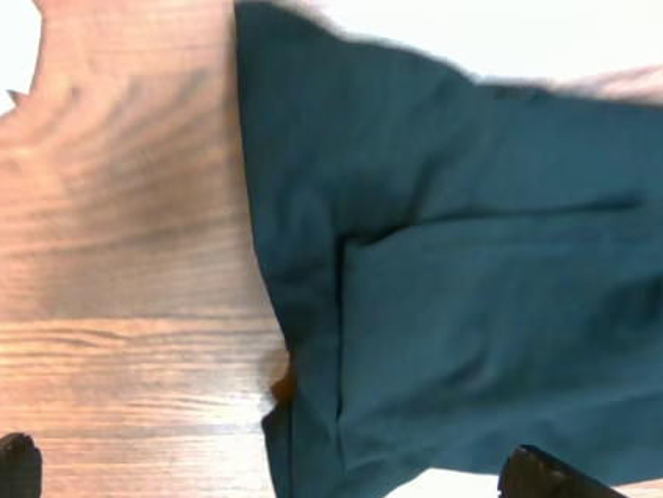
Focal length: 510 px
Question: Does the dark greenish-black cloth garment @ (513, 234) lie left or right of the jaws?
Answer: right

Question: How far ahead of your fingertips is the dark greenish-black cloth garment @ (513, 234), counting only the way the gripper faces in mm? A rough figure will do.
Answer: 166

